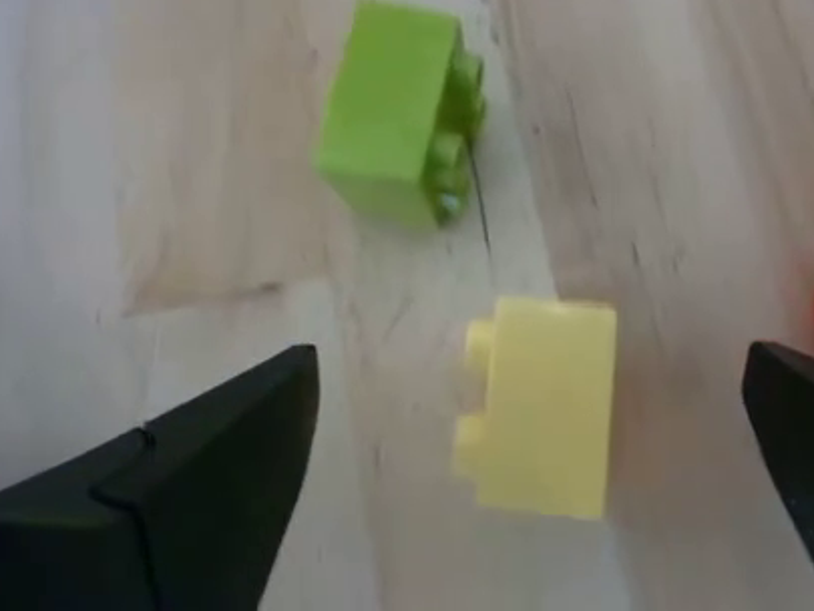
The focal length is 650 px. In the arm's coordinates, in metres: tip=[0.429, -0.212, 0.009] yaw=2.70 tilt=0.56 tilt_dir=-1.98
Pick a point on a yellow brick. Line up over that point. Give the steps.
Yellow brick: pixel (533, 447)
Going straight down, the gripper lands at: (538, 369)
Gap right in the image ≈ -0.002 m
Gap up in the image ≈ -0.013 m
Image right, in the arm's axes = (cos(yaw), sin(yaw)) = (cos(2.70), sin(2.70)) = (-0.904, 0.427)
Image up, in the arm's axes = (-sin(yaw), cos(yaw)) = (-0.427, -0.904)
Move = gap right × image right + gap up × image up = -0.002 × (-0.904, 0.427) + (-0.013) × (-0.427, -0.904) = (0.007, 0.011) m
Goal = tip + move = (0.429, -0.212) + (0.007, 0.011) = (0.436, -0.201) m
Distance to move = √(0.007² + 0.011²) = 0.013 m
Lined up before moving (within 0.02 m)? 0.013 < 0.02, so yes
